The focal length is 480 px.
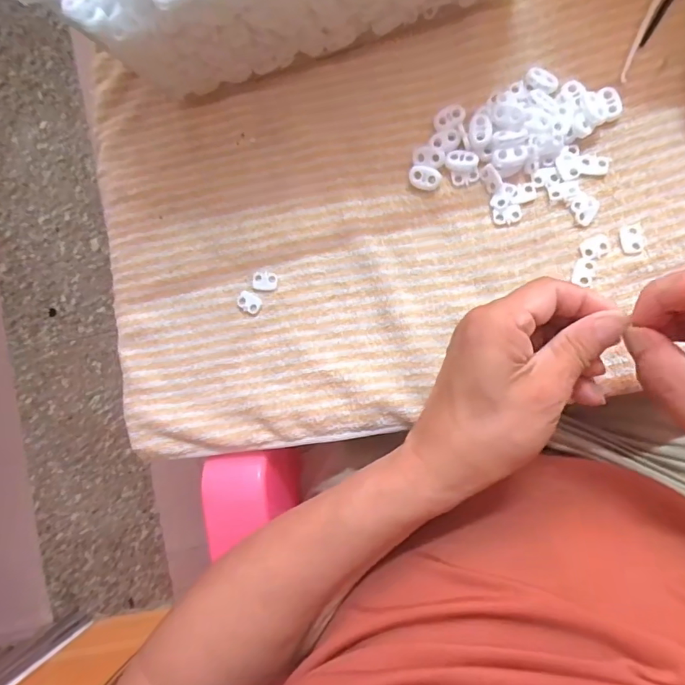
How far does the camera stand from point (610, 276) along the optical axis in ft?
1.02

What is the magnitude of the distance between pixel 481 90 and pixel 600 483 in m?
0.27

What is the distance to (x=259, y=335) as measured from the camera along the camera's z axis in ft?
1.13

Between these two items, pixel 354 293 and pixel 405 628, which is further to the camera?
pixel 354 293

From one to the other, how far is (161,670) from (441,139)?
373 mm

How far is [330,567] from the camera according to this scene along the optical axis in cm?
26.8

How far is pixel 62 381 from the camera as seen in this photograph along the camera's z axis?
0.97 m

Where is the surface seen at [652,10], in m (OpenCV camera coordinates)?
(0.207, -0.222, 0.318)

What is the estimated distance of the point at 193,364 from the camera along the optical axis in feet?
1.16

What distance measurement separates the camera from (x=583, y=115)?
310 mm

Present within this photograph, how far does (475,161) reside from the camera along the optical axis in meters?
0.32

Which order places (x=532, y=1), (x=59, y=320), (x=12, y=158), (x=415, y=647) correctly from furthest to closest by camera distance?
1. (x=12, y=158)
2. (x=59, y=320)
3. (x=532, y=1)
4. (x=415, y=647)

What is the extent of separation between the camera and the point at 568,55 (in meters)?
0.32

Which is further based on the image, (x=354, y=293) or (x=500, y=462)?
(x=354, y=293)

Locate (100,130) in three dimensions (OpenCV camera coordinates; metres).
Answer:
(-0.193, -0.169, 0.379)

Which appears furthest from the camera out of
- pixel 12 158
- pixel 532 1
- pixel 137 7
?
pixel 12 158

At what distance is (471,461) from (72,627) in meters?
0.96

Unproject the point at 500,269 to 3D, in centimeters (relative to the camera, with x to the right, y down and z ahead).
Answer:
(10.7, -5.0, 32.3)

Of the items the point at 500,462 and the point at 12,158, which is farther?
the point at 12,158

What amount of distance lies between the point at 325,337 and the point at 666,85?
0.28 m

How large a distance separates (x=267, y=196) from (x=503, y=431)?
239mm

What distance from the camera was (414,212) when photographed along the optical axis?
1.105 feet

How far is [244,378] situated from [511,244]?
20.9 centimetres
